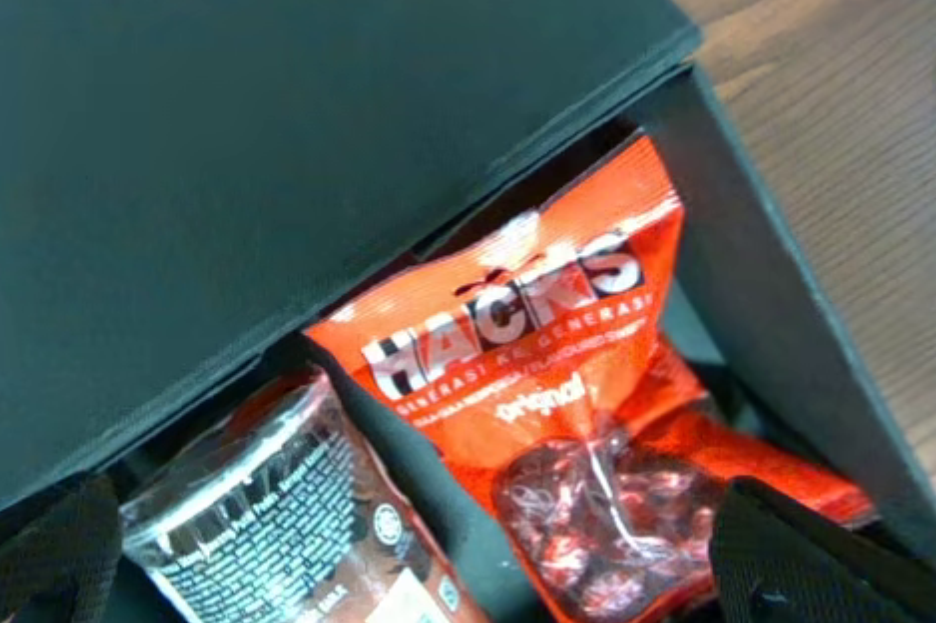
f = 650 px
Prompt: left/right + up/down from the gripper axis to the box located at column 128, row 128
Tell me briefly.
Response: Shift 66 millimeters left and 37 millimeters up.

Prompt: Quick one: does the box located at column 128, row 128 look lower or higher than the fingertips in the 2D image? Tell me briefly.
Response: In the 2D image, the box located at column 128, row 128 appears higher than the fingertips.

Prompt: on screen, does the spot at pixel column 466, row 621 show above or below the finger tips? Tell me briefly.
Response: The spot at pixel column 466, row 621 appears below the finger tips in the picture.

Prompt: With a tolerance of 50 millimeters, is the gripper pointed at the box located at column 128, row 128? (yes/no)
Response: No.

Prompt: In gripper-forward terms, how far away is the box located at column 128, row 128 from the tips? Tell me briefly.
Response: 82 millimeters in the pointing direction.

